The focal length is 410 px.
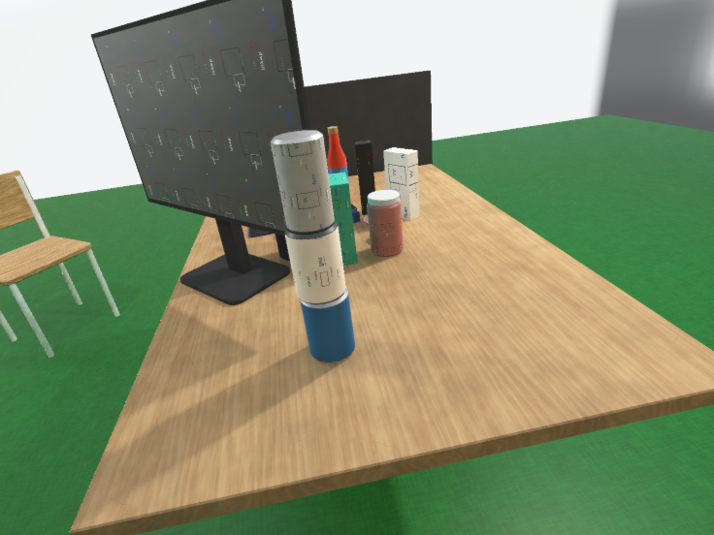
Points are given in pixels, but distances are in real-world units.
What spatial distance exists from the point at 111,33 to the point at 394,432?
91.6 centimetres

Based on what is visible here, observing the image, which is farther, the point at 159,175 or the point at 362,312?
the point at 159,175

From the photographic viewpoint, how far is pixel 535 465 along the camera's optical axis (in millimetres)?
1323

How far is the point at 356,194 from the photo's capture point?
54.06 inches

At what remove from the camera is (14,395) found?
185.2cm

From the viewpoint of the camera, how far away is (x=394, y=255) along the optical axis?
94.7cm

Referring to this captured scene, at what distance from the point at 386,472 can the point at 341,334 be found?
7.91 inches

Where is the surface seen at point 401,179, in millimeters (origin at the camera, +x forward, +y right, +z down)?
(1089, 116, -232)

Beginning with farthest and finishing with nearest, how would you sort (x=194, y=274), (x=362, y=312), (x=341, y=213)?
1. (x=194, y=274)
2. (x=341, y=213)
3. (x=362, y=312)

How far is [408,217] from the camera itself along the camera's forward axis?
1.122 m

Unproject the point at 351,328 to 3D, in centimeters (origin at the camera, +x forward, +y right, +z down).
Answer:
(64.2, -0.9, 9.4)

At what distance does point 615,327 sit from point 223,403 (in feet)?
1.993

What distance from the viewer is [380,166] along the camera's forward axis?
5.255 feet

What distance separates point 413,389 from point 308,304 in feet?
0.626

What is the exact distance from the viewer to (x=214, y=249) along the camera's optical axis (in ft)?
3.558

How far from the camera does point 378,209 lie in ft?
2.915

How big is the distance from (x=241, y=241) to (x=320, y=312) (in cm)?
37.8

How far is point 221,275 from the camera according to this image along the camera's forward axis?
92.4 cm

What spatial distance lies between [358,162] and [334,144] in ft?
0.487

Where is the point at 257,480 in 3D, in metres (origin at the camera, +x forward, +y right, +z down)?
(0.478, -0.116, 0.246)

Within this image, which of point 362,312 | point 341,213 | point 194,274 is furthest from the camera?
point 194,274
